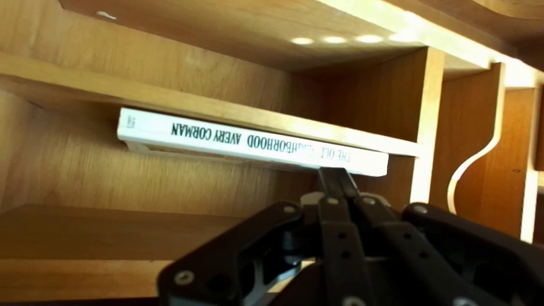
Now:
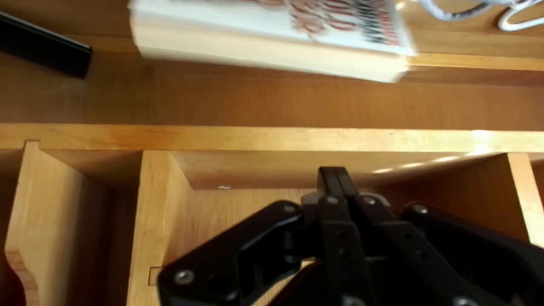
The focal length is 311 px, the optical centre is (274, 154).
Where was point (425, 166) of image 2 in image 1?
[347, 47]
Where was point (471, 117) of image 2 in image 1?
hidden
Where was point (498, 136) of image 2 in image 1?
[426, 26]
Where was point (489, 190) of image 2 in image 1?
[398, 85]
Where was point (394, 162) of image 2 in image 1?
[316, 27]
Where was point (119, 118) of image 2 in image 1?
out of view
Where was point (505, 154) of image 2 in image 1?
[426, 49]
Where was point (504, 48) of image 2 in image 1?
out of view
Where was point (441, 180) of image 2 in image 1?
[356, 76]
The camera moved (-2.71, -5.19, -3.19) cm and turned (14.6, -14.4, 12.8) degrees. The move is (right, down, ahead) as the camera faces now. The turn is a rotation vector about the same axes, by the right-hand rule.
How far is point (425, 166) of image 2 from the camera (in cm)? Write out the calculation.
Same point in image 1: (347, 47)
Lens distortion: small
Corrected for the turn = (347, 47) rotated by (-14.6, 14.4, -12.8) degrees = (410, 102)
Parallax in y = 102 - 166 = -64 px
Pixels from centre = 102 - 154 = -52 px
Depth = (focal length * move down - pixels from centre * move ahead) / parallax = (311 * (-5.19) - (-52) * (-3.19)) / (-64) = (-1614.09 - 165.88) / (-64) = -1779.97 / (-64) = 27.8 cm
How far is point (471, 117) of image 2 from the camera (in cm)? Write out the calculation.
Same point in image 1: hidden, so can't triangulate
Depth: about 42.6 cm
